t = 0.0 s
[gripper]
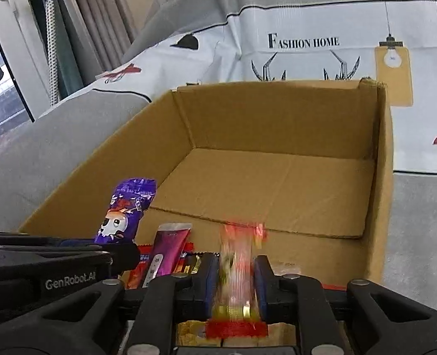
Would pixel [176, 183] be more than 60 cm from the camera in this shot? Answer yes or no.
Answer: no
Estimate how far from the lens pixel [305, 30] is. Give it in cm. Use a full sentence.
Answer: Pixel [305, 30] appears at a camera distance of 49.6 cm.
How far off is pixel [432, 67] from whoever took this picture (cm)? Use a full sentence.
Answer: In camera coordinates, pixel [432, 67] has a depth of 39.0 cm.
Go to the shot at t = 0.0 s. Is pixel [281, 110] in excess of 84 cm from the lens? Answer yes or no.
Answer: no
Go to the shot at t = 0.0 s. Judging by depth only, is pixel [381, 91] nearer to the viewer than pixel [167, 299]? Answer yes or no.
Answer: no
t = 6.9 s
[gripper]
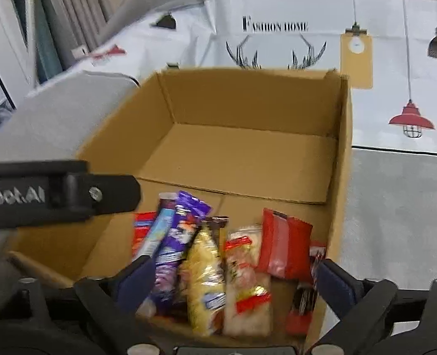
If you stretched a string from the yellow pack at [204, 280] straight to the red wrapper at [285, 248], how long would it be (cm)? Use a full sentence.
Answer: Measured in 3D, the distance from the yellow pack at [204, 280] to the red wrapper at [285, 248] is 8.0 cm.
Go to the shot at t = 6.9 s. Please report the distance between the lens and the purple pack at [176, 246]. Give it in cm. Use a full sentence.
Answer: The purple pack at [176, 246] lies at roughly 29.3 cm from the camera.
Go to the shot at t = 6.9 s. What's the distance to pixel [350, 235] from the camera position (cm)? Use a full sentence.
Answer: The camera is separated from pixel [350, 235] by 34.1 cm.
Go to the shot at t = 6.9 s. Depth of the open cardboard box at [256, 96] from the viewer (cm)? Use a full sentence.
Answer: From where the picture was taken, the open cardboard box at [256, 96] is about 42.9 cm away.
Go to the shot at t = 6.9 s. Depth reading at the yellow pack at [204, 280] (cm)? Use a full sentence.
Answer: Relative to the camera, the yellow pack at [204, 280] sits at a depth of 26.4 cm.
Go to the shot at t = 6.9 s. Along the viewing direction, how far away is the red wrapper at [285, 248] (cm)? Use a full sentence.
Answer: The camera's distance to the red wrapper at [285, 248] comes out to 27.9 cm.
